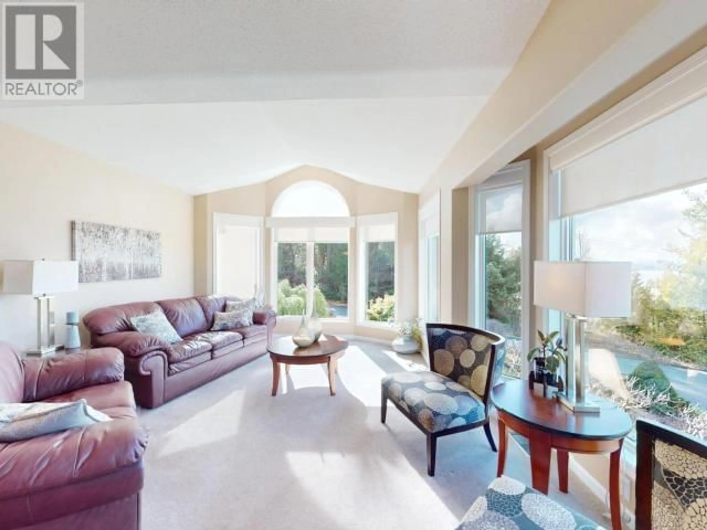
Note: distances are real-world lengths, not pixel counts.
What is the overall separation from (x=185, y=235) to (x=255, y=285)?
5.03 feet

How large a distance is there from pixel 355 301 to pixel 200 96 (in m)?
4.56

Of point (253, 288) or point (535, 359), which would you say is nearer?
point (535, 359)

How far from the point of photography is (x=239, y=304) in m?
5.16

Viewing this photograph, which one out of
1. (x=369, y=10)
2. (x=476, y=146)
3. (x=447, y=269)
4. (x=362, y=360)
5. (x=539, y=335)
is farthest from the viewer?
(x=362, y=360)

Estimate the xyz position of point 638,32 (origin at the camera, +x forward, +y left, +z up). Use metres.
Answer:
(1.10, -0.96, 0.78)

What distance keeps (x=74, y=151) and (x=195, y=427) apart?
3.21m

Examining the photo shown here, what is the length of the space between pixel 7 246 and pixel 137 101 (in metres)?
2.01

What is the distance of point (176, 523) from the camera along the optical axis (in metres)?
1.77

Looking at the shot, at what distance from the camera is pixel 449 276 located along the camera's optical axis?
3479mm

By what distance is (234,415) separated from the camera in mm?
3057

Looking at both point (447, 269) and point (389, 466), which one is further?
point (447, 269)

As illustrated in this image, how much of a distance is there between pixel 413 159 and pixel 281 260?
11.9ft

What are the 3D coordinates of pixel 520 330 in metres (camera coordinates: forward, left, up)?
(2.98, -1.52, -0.60)

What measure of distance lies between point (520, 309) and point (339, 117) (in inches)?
99.7

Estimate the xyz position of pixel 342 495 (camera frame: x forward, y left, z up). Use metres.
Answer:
(2.00, 0.06, -1.41)

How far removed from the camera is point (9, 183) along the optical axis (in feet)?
9.68

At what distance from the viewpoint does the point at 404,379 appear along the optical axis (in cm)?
271

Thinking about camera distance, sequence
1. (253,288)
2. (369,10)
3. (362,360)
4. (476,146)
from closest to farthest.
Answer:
1. (369,10)
2. (476,146)
3. (362,360)
4. (253,288)

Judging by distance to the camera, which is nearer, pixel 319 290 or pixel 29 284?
pixel 29 284

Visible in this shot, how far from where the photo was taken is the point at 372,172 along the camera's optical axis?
4824 millimetres

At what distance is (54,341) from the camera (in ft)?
10.8

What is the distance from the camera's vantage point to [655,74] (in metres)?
1.63
